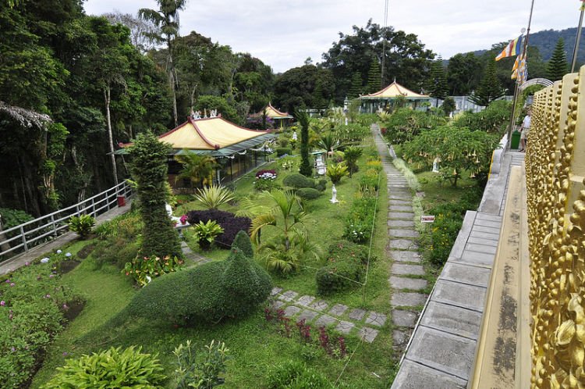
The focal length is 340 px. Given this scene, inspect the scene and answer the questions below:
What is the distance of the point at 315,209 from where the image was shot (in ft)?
34.8

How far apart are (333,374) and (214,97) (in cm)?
2376

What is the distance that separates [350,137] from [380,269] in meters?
14.0

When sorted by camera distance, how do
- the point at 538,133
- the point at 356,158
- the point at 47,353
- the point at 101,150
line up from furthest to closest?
the point at 101,150
the point at 356,158
the point at 47,353
the point at 538,133

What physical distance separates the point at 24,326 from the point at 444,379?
17.8 ft

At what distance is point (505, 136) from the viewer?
1486 centimetres

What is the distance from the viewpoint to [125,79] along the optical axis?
670 inches

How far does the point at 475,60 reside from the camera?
3978cm

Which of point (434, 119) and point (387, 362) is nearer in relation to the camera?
point (387, 362)

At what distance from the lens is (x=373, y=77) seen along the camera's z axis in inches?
1592

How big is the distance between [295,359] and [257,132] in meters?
16.5

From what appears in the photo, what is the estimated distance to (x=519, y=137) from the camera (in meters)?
13.7

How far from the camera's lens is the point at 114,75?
1475 cm

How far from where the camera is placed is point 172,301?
5.09 m

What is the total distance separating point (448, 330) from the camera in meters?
4.15

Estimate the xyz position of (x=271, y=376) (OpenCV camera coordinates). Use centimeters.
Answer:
(-25, 216, 409)

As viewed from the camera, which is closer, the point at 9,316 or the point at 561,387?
the point at 561,387

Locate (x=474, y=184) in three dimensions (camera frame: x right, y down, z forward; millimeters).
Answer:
(5802, -311, 10953)

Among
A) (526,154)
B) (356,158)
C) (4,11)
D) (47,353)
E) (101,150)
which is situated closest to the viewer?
(526,154)

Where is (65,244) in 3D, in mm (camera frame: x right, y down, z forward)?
(-6157, 1367, 9344)

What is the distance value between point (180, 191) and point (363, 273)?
9802 mm

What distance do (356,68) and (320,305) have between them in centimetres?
4374

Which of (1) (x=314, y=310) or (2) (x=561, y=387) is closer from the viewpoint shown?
(2) (x=561, y=387)
